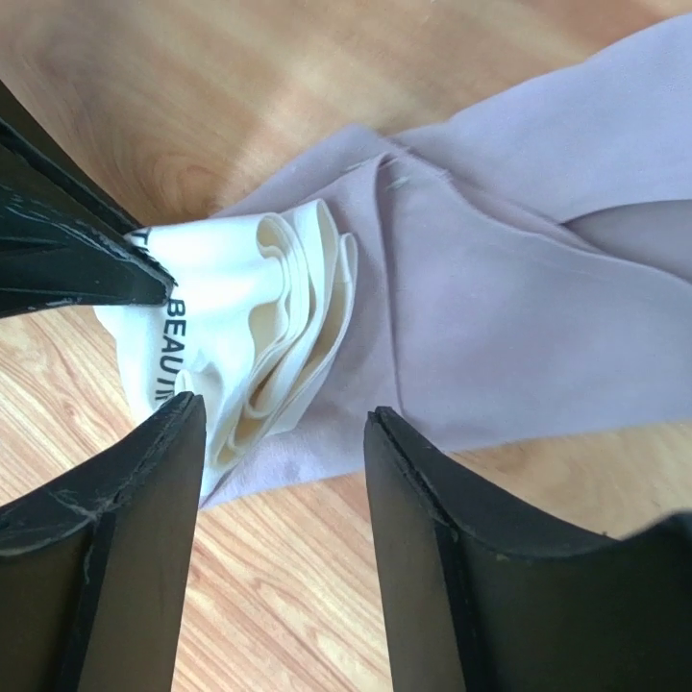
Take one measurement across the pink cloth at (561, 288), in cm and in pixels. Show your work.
Physical span ≈ 9.2 cm
Opposite edges: (528, 81), (585, 430)
Apparent span = √((585 − 528)² + (430 − 81)²) = 354 px
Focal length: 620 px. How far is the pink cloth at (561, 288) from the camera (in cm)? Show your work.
Distance from the camera = focal length × physical span ÷ apparent span = 620 × 9.2 ÷ 354 = 16.1 cm
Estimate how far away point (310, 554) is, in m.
0.20
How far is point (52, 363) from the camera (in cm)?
22.7
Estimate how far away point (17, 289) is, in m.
0.17
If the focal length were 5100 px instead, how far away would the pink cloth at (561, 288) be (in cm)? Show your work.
Distance from the camera = focal length × physical span ÷ apparent span = 5100 × 9.2 ÷ 354 = 132.5 cm
